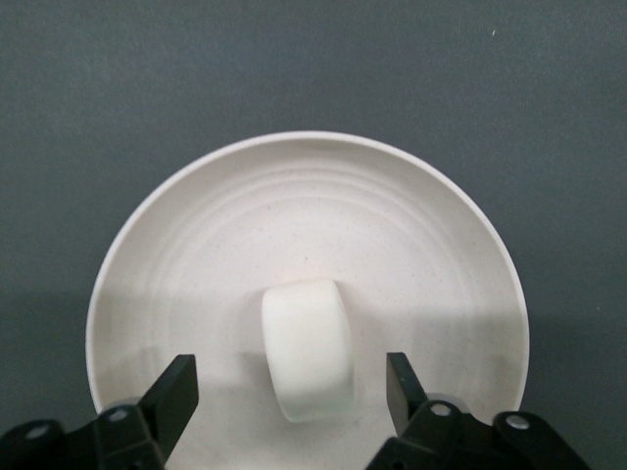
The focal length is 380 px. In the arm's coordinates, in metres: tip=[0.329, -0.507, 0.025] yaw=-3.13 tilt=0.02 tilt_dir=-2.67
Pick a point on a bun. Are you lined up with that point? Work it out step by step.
Bun: pixel (306, 351)
Spot straight below the gripper: (293, 379)
Offset right in the image ≈ 0.006 m
Offset up in the image ≈ 0.013 m
Image right, in the arm's axes = (cos(yaw), sin(yaw)) = (cos(-3.13), sin(-3.13)) = (-1.000, -0.012)
Image up, in the arm's axes = (-sin(yaw), cos(yaw)) = (0.012, -1.000)
Move = offset right × image right + offset up × image up = 0.006 × (-1.000, -0.012) + 0.013 × (0.012, -1.000) = (-0.006, -0.013) m
New position = tip + move = (0.329, -0.507) + (-0.006, -0.013) = (0.323, -0.520) m
Distance to move = √((-0.006)² + (-0.013)²) = 0.014 m
Lined up (within 0.02 m)? 0.014 < 0.02, so yes
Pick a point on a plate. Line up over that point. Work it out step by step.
Plate: pixel (196, 246)
Spot straight below the gripper: (293, 379)
Offset right in the image ≈ -0.044 m
Offset up in the image ≈ 0.060 m
Image right, in the arm's axes = (cos(yaw), sin(yaw)) = (cos(-3.13), sin(-3.13)) = (-1.000, -0.012)
Image up, in the arm's axes = (-sin(yaw), cos(yaw)) = (0.012, -1.000)
Move = offset right × image right + offset up × image up = -0.044 × (-1.000, -0.012) + 0.060 × (0.012, -1.000) = (0.045, -0.059) m
New position = tip + move = (0.329, -0.507) + (0.045, -0.059) = (0.374, -0.566) m
Distance to move = √(0.045² + (-0.059)²) = 0.074 m
Already lined up (within 0.02 m)? 0.074 ≥ 0.02, so no
